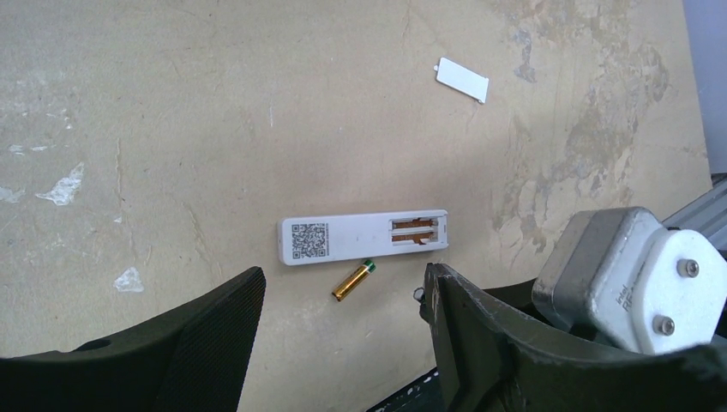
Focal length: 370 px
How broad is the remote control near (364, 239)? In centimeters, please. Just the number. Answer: 3.6
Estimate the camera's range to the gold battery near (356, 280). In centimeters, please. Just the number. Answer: 30.7
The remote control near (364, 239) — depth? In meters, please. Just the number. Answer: 0.296
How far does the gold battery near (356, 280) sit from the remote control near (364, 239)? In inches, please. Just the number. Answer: 1.5
